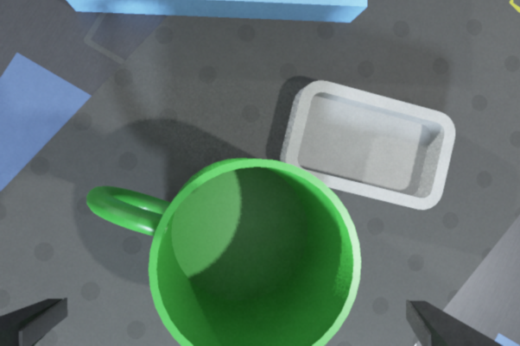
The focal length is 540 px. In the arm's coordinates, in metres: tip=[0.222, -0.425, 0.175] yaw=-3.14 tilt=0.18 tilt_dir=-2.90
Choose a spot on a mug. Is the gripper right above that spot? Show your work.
Mug: pixel (244, 254)
Where the gripper would land: (219, 235)
Gap right in the image ≈ 0.014 m
Gap up in the image ≈ -0.010 m
Image right, in the arm's axes = (cos(yaw), sin(yaw)) = (cos(-3.14), sin(-3.14)) = (-1.000, -0.002)
Image up, in the arm's axes = (-sin(yaw), cos(yaw)) = (0.002, -1.000)
Move = gap right × image right + gap up × image up = 0.014 × (-1.000, -0.002) + (-0.010) × (0.002, -1.000) = (-0.014, 0.010) m
New position = tip + move = (0.222, -0.425) + (-0.014, 0.010) = (0.208, -0.415) m
Distance to move = √((-0.014)² + 0.010²) = 0.017 m
Lined up (within 0.02 m)? 0.017 < 0.02, so yes
